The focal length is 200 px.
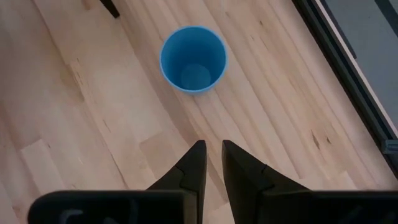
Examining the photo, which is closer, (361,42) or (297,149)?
(297,149)

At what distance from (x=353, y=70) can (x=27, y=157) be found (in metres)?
0.544

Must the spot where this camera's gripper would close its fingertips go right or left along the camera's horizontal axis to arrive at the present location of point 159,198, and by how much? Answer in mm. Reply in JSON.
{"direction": "left", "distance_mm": 17}

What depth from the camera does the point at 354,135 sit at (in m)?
0.329

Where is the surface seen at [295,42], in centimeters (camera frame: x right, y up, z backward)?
(16.4, 11.8, -33.8)

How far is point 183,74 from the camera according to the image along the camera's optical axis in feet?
1.101

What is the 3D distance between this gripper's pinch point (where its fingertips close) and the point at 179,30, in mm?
172

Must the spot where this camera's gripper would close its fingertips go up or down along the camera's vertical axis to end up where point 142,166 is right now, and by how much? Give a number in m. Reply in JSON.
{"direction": "down", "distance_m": 0.068}

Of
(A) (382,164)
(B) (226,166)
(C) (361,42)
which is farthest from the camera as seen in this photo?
(C) (361,42)

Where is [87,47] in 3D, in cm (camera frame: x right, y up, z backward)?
(-18.5, 11.0, -34.0)

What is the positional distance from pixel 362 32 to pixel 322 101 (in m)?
1.271

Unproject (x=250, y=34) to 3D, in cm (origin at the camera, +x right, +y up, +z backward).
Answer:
(9.0, 13.1, -33.9)

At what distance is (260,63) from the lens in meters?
0.337

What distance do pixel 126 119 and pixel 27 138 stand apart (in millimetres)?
168

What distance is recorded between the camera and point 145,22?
0.342m

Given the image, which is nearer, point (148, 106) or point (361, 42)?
point (148, 106)

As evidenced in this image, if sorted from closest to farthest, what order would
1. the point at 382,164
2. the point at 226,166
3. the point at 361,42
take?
1. the point at 226,166
2. the point at 382,164
3. the point at 361,42

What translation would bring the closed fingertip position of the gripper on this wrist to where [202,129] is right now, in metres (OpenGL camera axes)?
(-0.002, -0.009, -0.222)

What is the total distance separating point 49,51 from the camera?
0.340 m

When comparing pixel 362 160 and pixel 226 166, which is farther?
pixel 362 160

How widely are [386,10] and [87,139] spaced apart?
172.4 cm

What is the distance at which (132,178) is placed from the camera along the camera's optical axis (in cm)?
32.8

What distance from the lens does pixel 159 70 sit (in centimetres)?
33.7

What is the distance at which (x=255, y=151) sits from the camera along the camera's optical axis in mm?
329

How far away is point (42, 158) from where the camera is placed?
1.085 feet

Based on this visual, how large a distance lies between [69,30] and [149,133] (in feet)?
0.731

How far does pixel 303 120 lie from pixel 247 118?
0.093m
